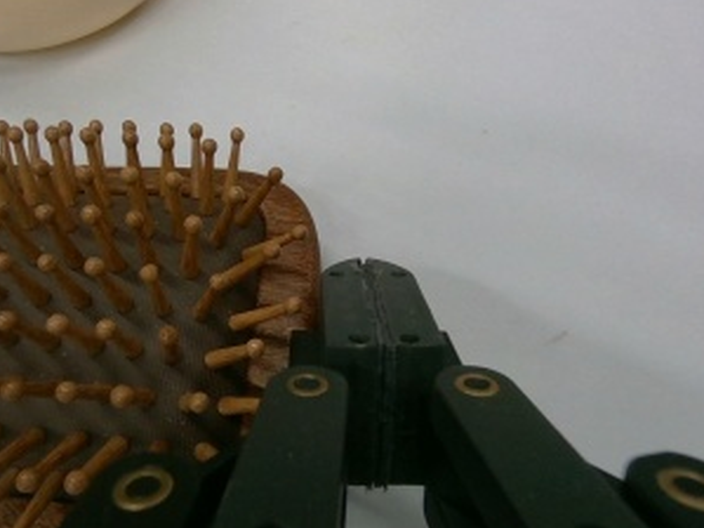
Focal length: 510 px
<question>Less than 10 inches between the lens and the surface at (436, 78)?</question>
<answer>Yes.</answer>
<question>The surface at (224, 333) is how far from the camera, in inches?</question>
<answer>About 3.6 inches from the camera.</answer>
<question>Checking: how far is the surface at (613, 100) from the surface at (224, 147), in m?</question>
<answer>0.112 meters</answer>
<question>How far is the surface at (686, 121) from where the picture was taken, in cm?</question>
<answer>14.8 centimeters.</answer>
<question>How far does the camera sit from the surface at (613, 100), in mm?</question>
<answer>Depth: 152 millimeters.</answer>
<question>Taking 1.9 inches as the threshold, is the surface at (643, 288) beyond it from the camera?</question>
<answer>Yes.</answer>
